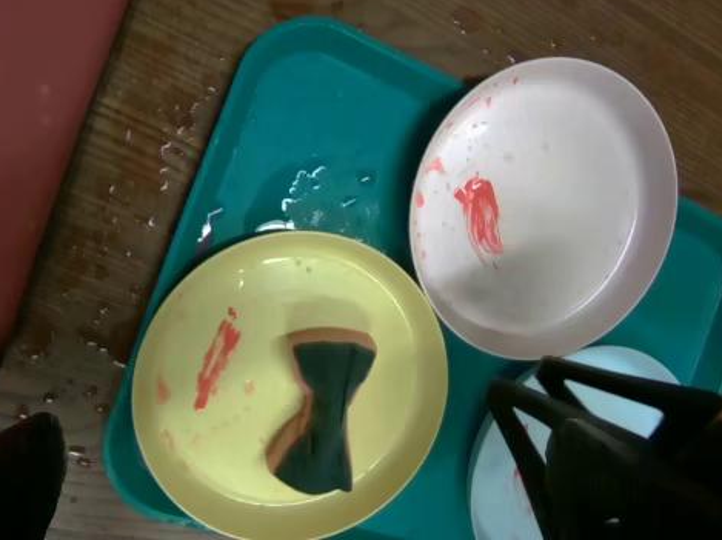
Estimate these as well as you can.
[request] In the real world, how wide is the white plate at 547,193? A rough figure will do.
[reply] 181 millimetres
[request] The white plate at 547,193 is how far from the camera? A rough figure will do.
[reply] 328 millimetres
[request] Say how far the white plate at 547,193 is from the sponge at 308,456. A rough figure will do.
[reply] 226 millimetres
